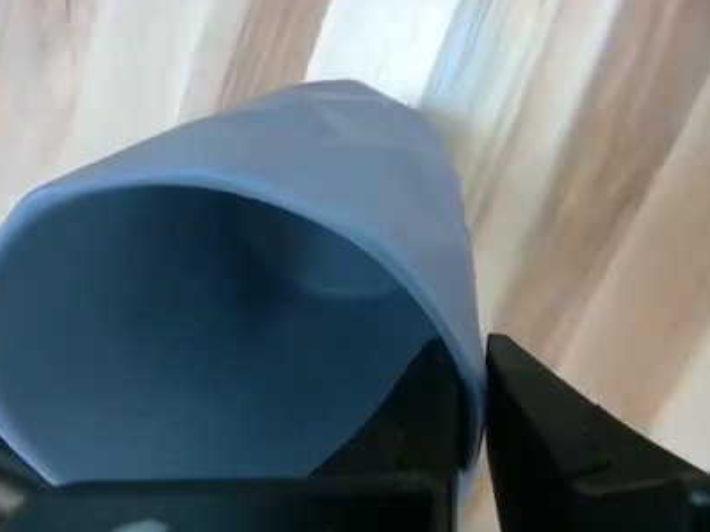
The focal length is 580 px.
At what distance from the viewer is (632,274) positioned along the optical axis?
204mm

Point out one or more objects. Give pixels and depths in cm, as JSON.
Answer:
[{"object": "dusty blue mug", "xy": [221, 319], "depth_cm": 16.5}]

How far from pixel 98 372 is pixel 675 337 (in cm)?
19.0

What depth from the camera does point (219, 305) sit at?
0.17 metres

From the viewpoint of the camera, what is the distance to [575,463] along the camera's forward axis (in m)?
0.06

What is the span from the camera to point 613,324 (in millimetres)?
210

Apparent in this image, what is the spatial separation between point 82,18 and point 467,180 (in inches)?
6.54

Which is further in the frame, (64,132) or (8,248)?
(64,132)

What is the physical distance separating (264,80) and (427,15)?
0.220ft

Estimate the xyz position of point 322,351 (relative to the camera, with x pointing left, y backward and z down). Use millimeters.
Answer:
(9, -169, 25)

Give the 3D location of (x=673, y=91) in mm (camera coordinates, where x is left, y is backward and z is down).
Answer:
(-110, -187, -60)

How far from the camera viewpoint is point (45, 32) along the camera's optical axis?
0.24m

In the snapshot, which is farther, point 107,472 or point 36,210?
point 107,472

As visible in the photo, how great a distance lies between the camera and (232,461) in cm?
13.4

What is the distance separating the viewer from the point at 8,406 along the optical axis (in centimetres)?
10.7

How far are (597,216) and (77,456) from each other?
0.17 meters

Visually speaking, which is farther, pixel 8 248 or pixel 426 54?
pixel 426 54

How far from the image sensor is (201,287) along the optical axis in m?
0.16
